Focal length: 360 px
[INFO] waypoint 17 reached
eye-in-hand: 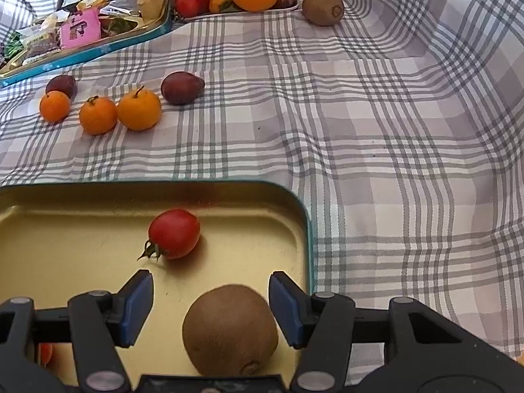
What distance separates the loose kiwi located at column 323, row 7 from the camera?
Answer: 16.2 inches
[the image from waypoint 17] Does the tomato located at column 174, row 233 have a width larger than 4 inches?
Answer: no
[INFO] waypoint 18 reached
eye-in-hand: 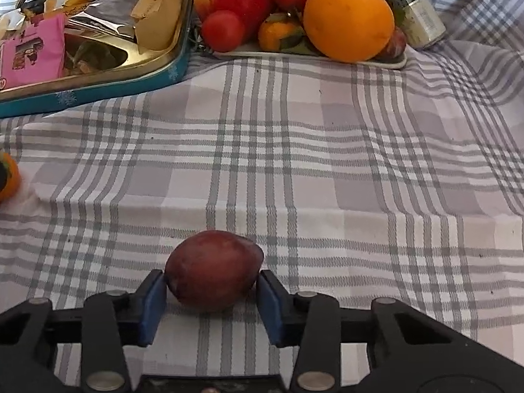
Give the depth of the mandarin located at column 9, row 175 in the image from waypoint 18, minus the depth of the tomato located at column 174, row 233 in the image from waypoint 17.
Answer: -2.0 inches
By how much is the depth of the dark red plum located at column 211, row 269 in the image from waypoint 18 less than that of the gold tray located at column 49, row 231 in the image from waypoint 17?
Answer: 6.8 inches
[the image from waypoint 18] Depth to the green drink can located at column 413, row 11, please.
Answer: 11.6 inches
